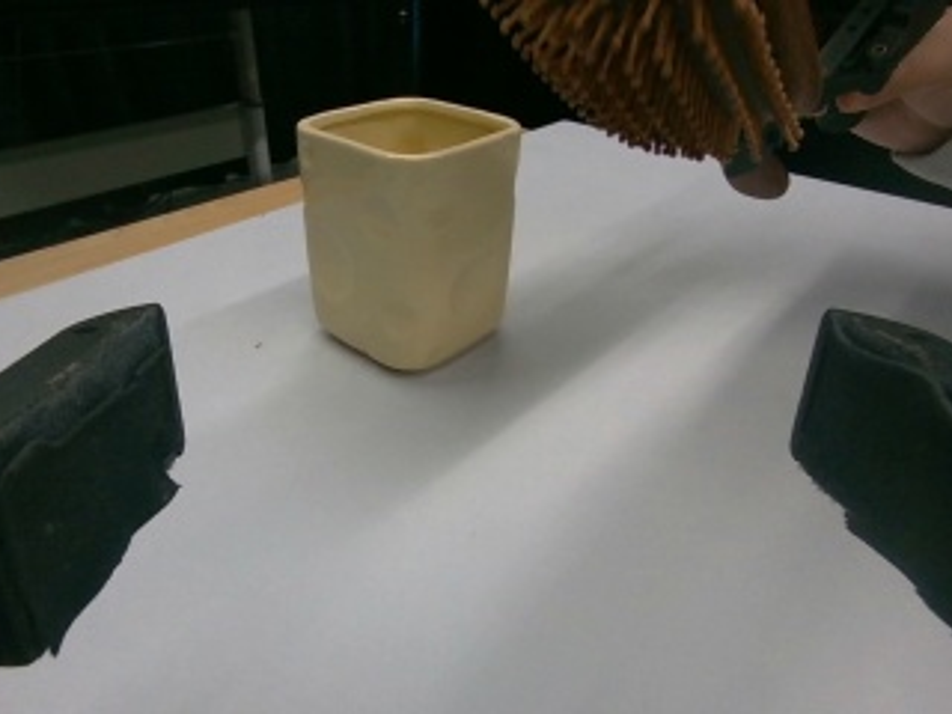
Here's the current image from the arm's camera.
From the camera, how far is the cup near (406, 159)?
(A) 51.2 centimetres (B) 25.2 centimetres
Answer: B
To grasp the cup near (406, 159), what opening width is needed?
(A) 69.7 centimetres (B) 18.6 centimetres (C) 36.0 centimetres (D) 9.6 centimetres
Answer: D
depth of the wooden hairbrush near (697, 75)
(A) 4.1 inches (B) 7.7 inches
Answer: B
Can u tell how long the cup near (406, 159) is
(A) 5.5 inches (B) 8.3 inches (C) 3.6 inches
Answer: A
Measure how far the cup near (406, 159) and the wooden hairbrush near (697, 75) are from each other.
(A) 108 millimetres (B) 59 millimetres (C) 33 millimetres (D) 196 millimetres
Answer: A
